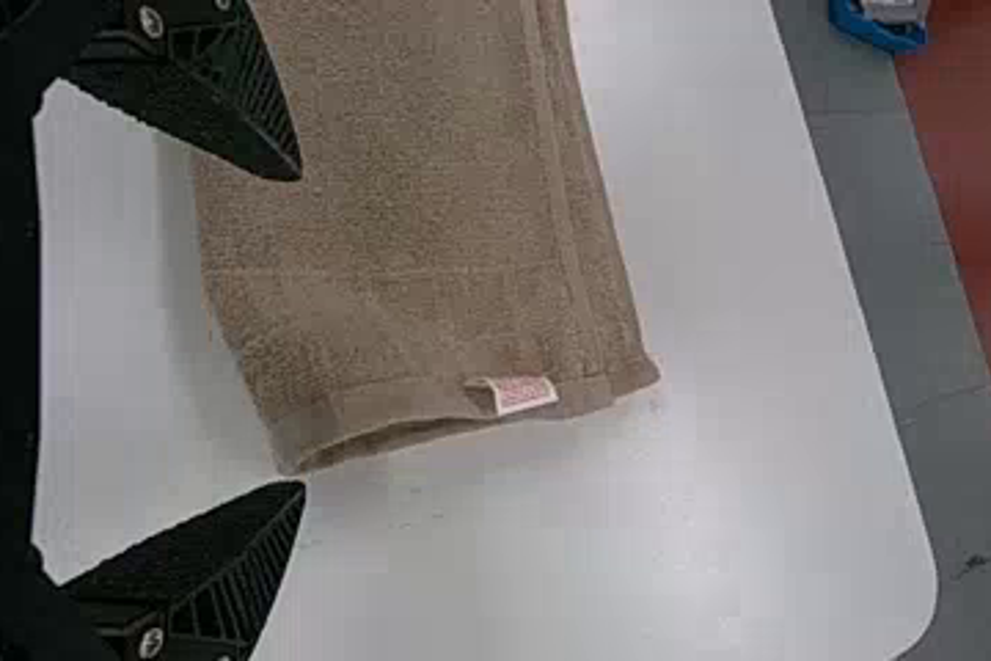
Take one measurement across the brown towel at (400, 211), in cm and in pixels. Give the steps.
Physical size ≈ 17.4 cm
Edge pixels: (201, 253), (597, 171)
Apparent size = √((597 − 201)² + (253 − 171)²) = 404 px
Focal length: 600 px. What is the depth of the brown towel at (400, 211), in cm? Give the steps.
Depth = focal length × physical size ÷ apparent size = 600 × 17.4 ÷ 404 = 25.8 cm
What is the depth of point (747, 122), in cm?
34.4
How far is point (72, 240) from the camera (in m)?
0.20
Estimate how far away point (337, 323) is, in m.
0.22
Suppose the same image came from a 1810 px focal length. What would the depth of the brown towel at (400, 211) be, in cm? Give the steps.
Depth = focal length × physical size ÷ apparent size = 1810 × 17.4 ÷ 404 = 78.0 cm
